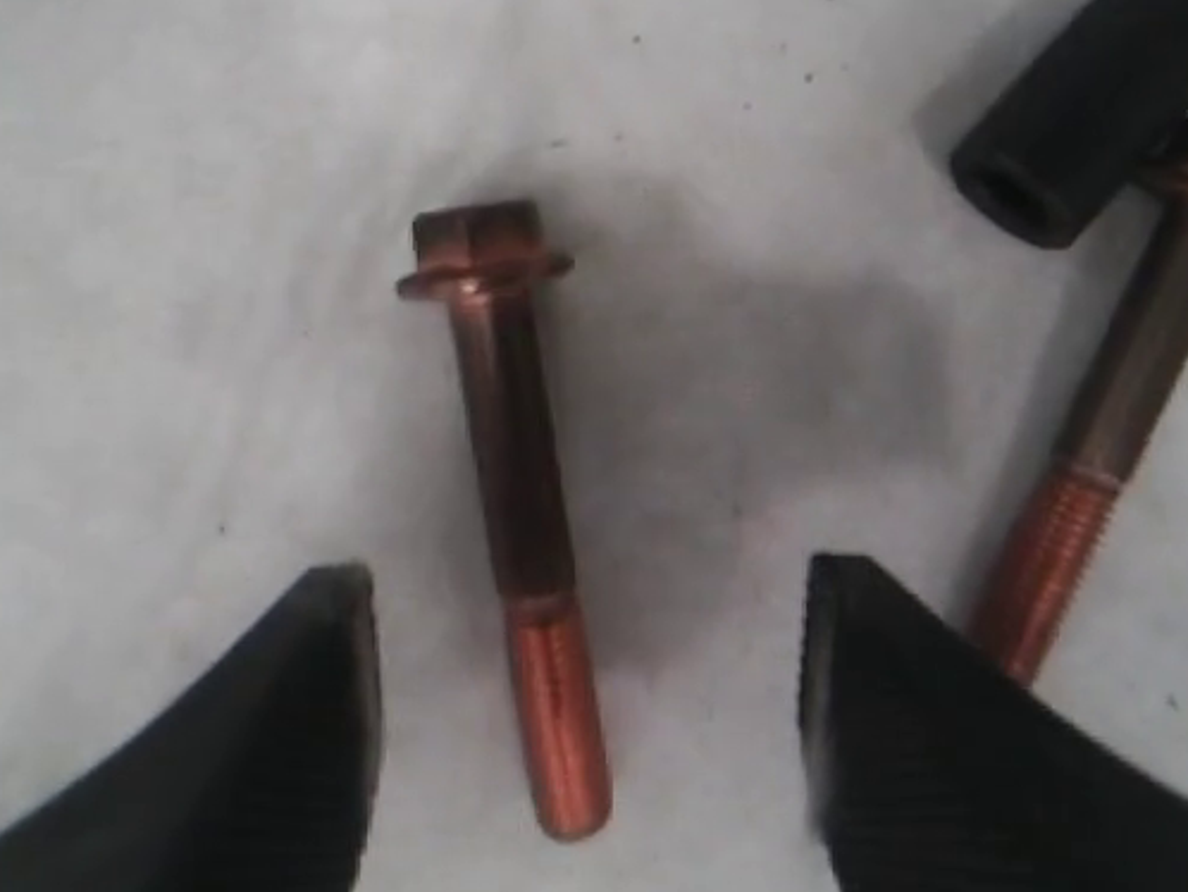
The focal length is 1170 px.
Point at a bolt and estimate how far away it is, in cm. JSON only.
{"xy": [521, 511], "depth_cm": 13.1}
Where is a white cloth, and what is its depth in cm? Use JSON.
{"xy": [101, 79], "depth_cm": 13.2}
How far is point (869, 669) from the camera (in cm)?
9.5
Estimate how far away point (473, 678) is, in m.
0.139
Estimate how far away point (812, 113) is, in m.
0.145
